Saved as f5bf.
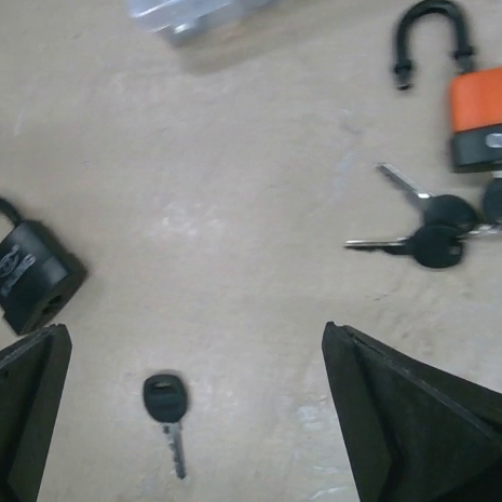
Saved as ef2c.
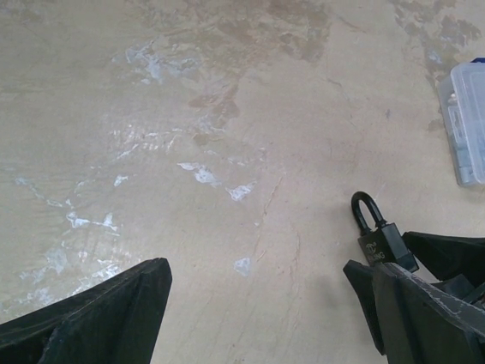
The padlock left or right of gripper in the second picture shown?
right
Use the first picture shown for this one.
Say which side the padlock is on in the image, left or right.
left
